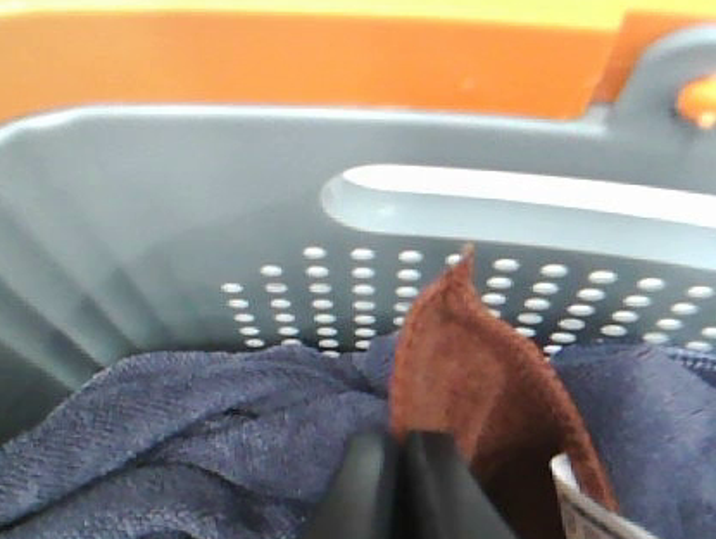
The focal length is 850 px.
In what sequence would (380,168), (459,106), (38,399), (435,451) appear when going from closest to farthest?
1. (435,451)
2. (459,106)
3. (380,168)
4. (38,399)

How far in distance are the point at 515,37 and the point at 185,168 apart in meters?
0.063

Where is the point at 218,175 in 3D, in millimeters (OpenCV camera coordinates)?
(-24, -16, 150)

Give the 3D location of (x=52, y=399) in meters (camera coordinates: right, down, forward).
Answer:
(-0.067, 0.029, 0.192)

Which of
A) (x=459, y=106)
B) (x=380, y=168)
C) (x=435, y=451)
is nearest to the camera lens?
(x=435, y=451)

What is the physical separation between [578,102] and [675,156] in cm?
2.0

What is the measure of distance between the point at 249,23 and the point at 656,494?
0.132 m

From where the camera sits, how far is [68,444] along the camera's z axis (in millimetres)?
172

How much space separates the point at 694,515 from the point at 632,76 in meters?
0.109

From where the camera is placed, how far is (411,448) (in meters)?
0.110

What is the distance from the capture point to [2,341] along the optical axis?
0.167 metres

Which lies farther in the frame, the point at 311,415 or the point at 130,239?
the point at 311,415

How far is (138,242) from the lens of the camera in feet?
0.555

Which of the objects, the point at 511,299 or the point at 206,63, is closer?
the point at 206,63

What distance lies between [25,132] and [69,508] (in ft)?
0.251

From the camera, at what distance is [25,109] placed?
0.130m

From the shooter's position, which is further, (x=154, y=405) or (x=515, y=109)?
(x=154, y=405)

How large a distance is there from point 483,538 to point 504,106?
0.067m

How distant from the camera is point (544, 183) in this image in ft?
0.528

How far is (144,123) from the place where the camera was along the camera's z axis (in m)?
0.135

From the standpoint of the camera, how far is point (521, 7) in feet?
0.365

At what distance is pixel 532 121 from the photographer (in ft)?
0.430

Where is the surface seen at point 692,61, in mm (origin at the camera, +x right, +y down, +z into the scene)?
(45, -28, 114)
